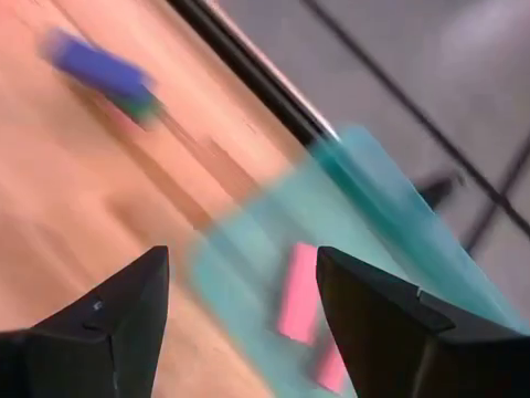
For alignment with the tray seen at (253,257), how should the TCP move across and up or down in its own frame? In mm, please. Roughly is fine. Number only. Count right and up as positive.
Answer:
[18, -98]
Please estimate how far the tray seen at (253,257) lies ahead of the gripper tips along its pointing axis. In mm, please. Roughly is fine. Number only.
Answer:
174
